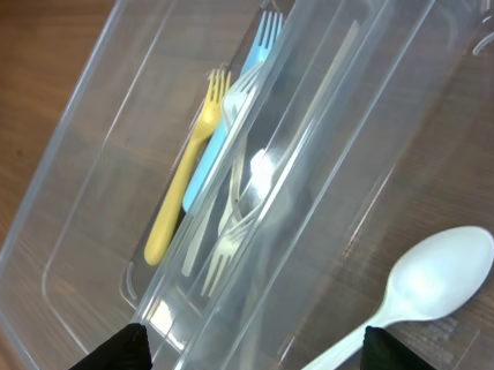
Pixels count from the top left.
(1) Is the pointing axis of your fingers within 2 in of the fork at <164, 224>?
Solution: Nope
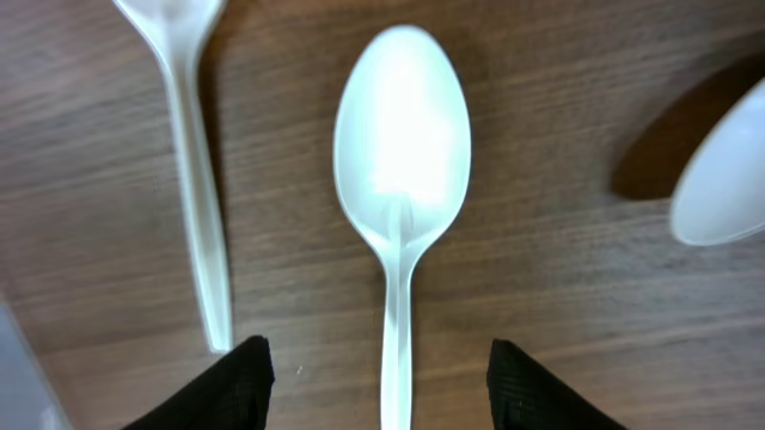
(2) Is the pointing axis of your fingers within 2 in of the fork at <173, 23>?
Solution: Nope
